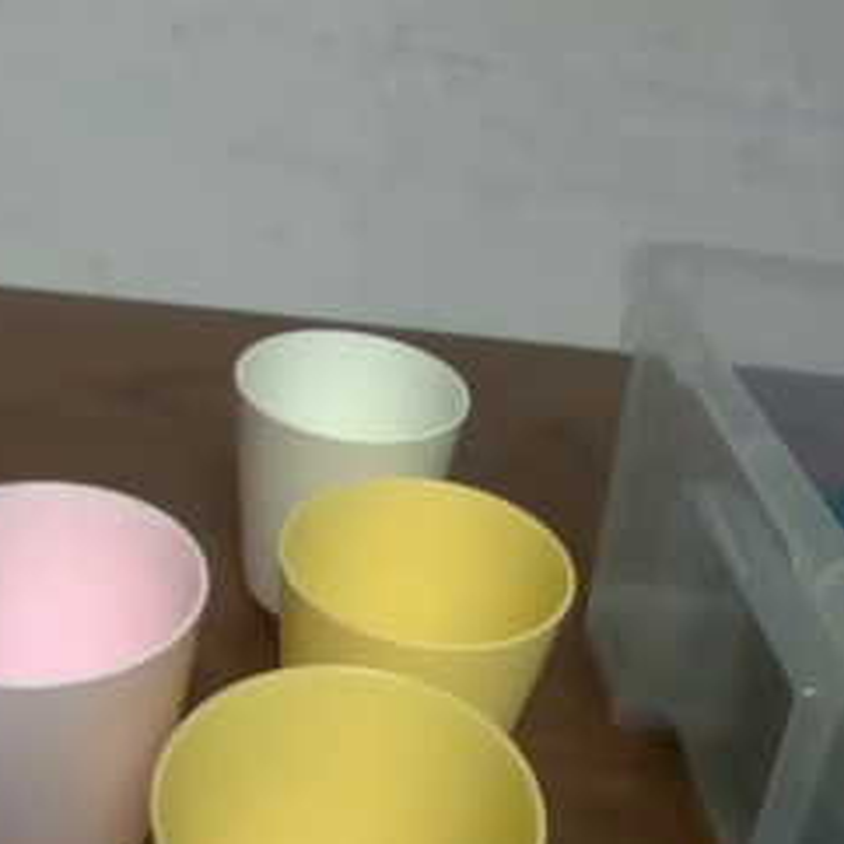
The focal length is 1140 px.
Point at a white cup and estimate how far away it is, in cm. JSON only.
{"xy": [351, 400], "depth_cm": 39.0}
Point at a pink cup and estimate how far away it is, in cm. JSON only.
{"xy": [33, 590], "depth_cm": 29.5}
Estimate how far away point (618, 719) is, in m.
0.373
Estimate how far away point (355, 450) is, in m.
0.327
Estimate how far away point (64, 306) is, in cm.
56.9
